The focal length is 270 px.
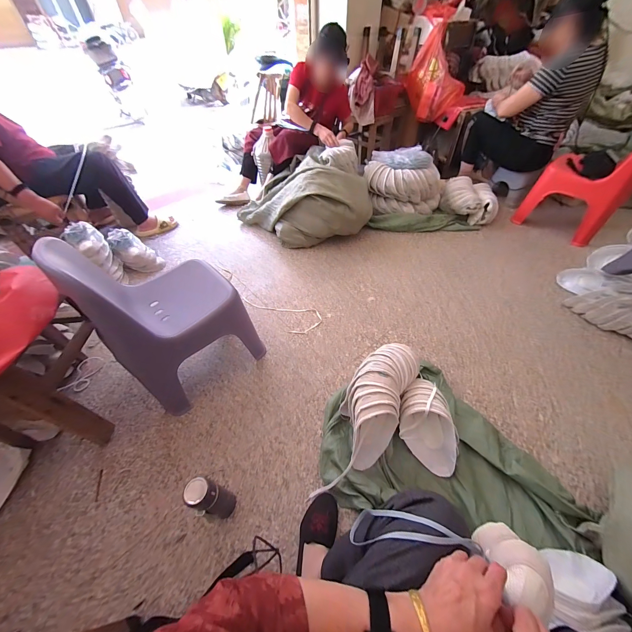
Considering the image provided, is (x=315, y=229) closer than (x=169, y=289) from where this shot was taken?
No

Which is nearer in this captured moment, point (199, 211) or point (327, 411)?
point (327, 411)

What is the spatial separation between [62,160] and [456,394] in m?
2.18

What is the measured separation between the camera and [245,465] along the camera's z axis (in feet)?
2.79

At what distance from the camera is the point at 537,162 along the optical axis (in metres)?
1.71

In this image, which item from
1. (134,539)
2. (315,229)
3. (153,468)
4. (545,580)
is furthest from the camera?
(315,229)

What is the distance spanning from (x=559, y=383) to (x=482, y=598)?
1072mm

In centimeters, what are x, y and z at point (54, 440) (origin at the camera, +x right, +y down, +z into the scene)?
(-82.8, 39.6, 85.7)

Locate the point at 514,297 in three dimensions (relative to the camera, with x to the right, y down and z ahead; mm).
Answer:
(995, -91, 1352)

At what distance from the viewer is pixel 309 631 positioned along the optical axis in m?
0.29

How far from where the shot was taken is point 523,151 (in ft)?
5.68

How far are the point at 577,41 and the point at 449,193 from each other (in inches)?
32.06

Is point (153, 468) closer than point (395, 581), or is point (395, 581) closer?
point (395, 581)

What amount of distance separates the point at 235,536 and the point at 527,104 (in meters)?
2.44

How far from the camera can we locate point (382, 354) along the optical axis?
0.92m

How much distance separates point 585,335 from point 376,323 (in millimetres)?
934

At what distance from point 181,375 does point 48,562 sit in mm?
555

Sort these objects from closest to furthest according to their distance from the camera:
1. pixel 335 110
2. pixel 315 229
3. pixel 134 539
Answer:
pixel 134 539 → pixel 315 229 → pixel 335 110

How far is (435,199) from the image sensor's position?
1.77 metres

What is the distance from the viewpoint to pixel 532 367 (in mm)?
1102

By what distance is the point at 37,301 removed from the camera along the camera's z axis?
0.67m

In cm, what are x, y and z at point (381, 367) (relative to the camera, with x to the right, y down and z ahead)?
(20.6, 16.3, 85.6)

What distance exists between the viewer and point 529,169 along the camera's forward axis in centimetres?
178.0
